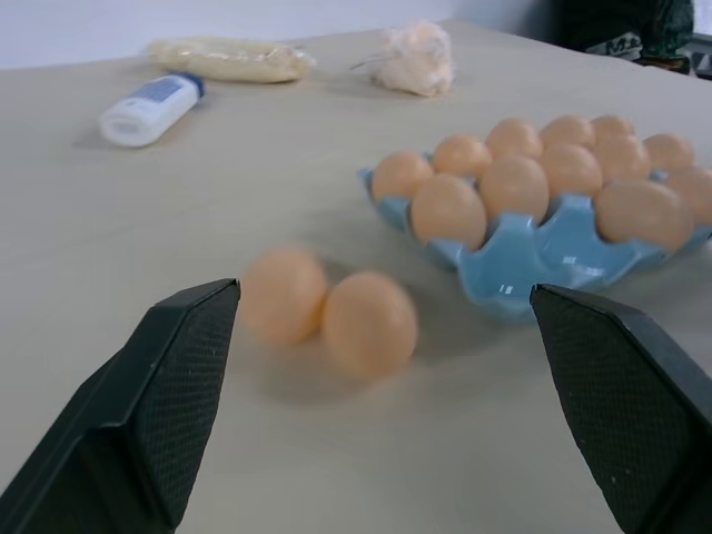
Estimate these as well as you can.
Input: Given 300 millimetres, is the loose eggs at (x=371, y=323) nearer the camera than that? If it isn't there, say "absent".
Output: yes
